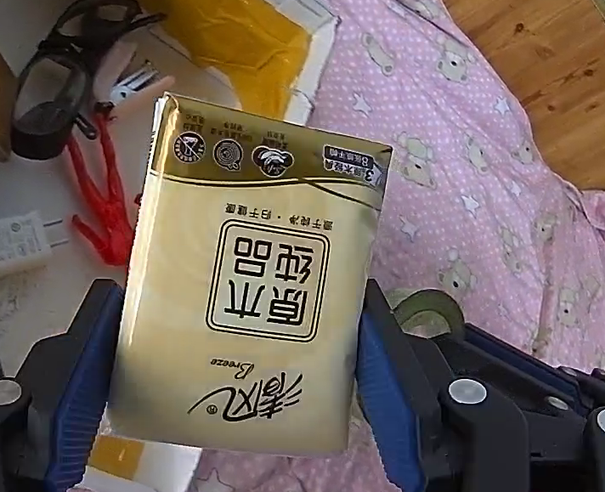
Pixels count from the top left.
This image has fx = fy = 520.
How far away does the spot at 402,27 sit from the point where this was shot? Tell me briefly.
In camera coordinates, the spot at 402,27 has a depth of 54.5 centimeters.
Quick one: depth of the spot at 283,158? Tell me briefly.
The spot at 283,158 has a depth from the camera of 10.5 centimeters.
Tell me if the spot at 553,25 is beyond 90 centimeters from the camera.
Nope.
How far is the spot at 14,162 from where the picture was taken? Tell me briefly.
The spot at 14,162 appears at a camera distance of 27.4 centimeters.
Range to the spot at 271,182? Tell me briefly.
From the viewpoint of this photo, the spot at 271,182 is 10.5 centimeters away.
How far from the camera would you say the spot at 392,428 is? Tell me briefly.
From where the picture was taken, the spot at 392,428 is about 8.8 centimeters away.
